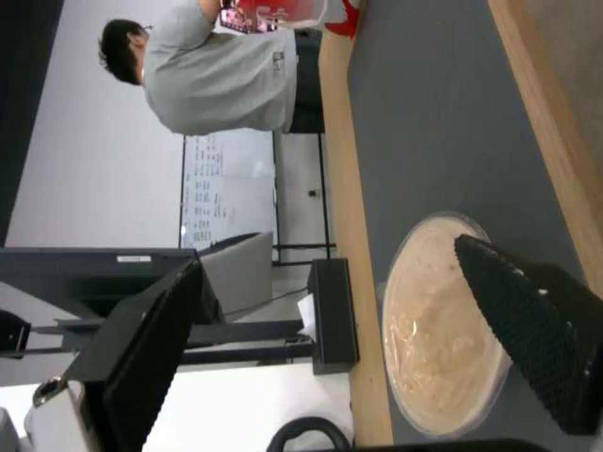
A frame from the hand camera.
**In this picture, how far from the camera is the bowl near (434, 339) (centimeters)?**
Somewhere near 34 centimeters.

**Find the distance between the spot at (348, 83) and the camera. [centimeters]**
About 78 centimeters.

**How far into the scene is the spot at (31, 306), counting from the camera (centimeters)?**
Close to 280 centimeters.

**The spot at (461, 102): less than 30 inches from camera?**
yes

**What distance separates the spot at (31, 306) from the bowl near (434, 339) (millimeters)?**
3649 millimeters or so.

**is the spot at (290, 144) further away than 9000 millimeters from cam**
no

